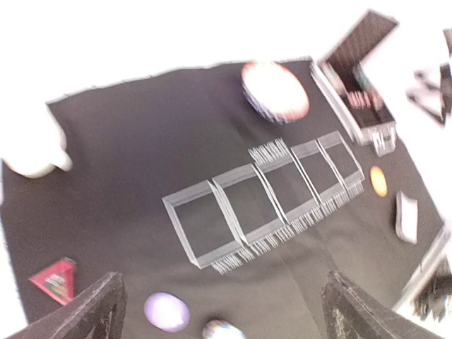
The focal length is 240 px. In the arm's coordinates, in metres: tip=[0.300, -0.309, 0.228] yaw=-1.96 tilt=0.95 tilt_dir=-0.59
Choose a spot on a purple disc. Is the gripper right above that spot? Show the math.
Purple disc: at (167, 312)
Going straight down, the gripper lands at: (179, 282)
Gap right in the image ≈ -0.016 m
Gap up in the image ≈ -0.041 m
Image right, in the arm's axes = (cos(yaw), sin(yaw)) = (cos(-1.96), sin(-1.96)) = (-0.379, -0.925)
Image up, in the arm's axes = (-sin(yaw), cos(yaw)) = (0.925, -0.379)
Move = gap right × image right + gap up × image up = -0.016 × (-0.379, -0.925) + (-0.041) × (0.925, -0.379) = (-0.032, 0.030) m
Target = tip + move = (0.300, -0.309) + (-0.032, 0.030) = (0.268, -0.279) m
Distance to move = √((-0.032)² + 0.030²) = 0.044 m
Lined up (within 0.02 m)? 0.044 ≥ 0.02, so no
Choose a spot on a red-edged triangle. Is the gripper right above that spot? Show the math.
Red-edged triangle: at (55, 279)
Going straight down, the gripper lands at: (179, 282)
Gap right in the image ≈ -0.168 m
Gap up in the image ≈ -0.018 m
Image right, in the arm's axes = (cos(yaw), sin(yaw)) = (cos(-1.96), sin(-1.96)) = (-0.379, -0.925)
Image up, in the arm's axes = (-sin(yaw), cos(yaw)) = (0.925, -0.379)
Move = gap right × image right + gap up × image up = -0.168 × (-0.379, -0.925) + (-0.018) × (0.925, -0.379) = (0.047, 0.162) m
Target = tip + move = (0.300, -0.309) + (0.047, 0.162) = (0.347, -0.147) m
Distance to move = √(0.047² + 0.162²) = 0.169 m
Lined up (within 0.02 m)? 0.169 ≥ 0.02, so no
